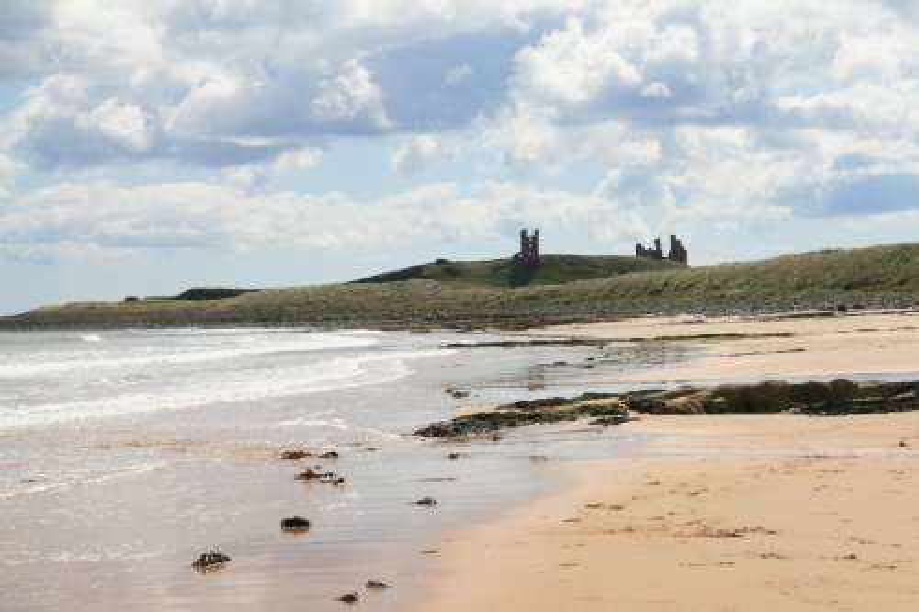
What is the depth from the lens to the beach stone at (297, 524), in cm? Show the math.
Opposite edges: (280, 524), (311, 524)
Real size across the line of sight ≈ 37.3 cm
Size in pixels = 311 - 280 = 31 px
Focal length ≈ 1170 px
Depth = focal length × real size / size in pixels = 1170 × 37.3 / 31 = 1407.8 cm
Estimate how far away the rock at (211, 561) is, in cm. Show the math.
Opposite edges: (191, 566), (230, 557)
Real size across the line of sight ≈ 41.9 cm
Size in pixels = √((230 - 191)² + (566 - 557)²) = 40 px
Depth = focal length × real size / size in pixels = 1170 × 41.9 / 40 = 1225.6 cm
